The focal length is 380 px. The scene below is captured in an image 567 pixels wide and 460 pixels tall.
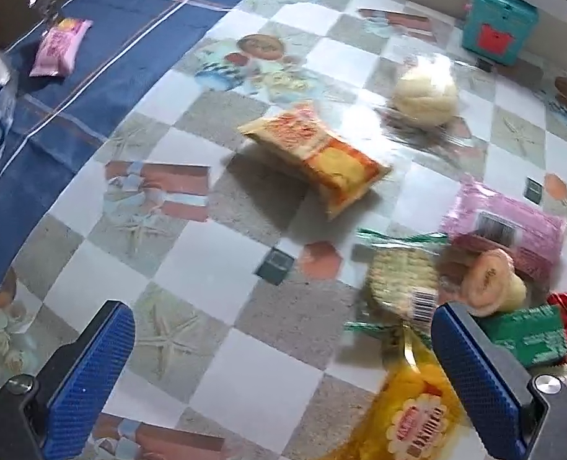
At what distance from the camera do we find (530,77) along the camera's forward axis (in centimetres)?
37.0

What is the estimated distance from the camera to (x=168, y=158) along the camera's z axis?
30.3 centimetres

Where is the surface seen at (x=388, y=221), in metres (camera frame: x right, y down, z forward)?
(0.079, -0.005, 0.282)

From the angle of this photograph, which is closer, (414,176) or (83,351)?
(83,351)

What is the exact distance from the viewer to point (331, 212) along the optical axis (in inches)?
10.18

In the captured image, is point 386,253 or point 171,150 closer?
point 386,253

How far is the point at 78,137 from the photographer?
0.311 m

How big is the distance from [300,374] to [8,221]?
0.892 ft

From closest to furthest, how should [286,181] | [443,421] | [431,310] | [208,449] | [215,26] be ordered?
[443,421] → [208,449] → [431,310] → [286,181] → [215,26]

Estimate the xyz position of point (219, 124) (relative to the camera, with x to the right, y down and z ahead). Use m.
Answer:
(-0.056, -0.091, 0.320)

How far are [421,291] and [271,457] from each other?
0.471 ft

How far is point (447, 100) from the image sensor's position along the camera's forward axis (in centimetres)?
29.3

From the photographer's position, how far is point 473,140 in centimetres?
32.0

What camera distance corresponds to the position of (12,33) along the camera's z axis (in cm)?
87.7

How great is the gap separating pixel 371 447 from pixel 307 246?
14.5 centimetres

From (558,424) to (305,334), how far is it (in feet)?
0.642

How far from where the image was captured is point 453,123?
328 mm

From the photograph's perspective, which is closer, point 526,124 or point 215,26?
point 526,124

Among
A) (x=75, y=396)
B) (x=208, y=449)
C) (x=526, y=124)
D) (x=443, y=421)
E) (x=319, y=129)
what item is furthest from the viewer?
(x=526, y=124)

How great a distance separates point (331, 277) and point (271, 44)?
0.258 meters

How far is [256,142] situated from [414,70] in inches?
6.17

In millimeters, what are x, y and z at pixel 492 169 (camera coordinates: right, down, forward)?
(190, -52, 305)

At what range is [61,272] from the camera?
255 millimetres
